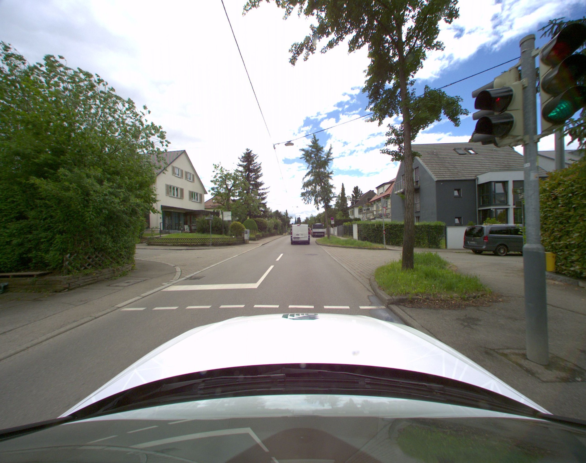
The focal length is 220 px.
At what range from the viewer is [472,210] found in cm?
2148

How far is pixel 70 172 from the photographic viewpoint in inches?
225

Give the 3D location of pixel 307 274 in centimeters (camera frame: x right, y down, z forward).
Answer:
(34, 143, 726)

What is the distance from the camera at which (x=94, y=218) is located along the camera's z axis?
5951 mm

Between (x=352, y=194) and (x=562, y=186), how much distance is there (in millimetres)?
64747

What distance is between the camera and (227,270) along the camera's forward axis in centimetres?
819

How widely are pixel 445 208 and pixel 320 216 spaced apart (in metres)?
39.3

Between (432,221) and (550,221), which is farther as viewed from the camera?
(432,221)

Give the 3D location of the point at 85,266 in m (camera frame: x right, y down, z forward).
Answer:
(-5.92, 1.00, 6.13)

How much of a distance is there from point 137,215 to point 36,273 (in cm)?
266

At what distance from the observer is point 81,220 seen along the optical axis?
19.0 feet

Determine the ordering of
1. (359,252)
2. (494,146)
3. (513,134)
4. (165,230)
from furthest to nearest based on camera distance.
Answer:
(165,230), (359,252), (494,146), (513,134)

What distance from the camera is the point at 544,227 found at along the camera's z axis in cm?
574

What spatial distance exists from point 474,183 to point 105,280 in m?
28.2

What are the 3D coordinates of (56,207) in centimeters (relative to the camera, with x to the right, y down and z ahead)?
(-622, -58, 568)

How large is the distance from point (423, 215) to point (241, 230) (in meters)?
20.9

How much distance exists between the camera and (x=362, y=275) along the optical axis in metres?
6.90

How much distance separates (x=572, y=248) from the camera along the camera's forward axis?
195 inches

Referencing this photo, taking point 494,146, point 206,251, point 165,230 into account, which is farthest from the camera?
point 165,230

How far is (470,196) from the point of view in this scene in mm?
21499

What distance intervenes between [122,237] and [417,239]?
18008mm

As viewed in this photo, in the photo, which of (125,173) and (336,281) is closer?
(336,281)

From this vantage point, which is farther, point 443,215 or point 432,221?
point 443,215
